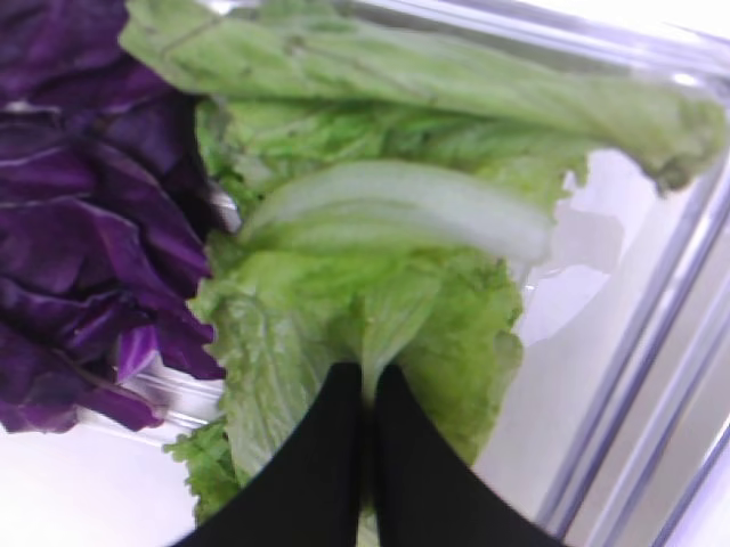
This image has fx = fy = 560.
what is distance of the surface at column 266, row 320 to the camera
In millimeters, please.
around 105 mm
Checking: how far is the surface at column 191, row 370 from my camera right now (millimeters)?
around 133 mm
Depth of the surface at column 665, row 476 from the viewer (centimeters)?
around 14.6 cm
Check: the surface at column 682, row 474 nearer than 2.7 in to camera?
no
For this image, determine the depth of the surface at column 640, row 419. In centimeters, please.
around 13.7 cm
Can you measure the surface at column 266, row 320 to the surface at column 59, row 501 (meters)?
around 0.121 m
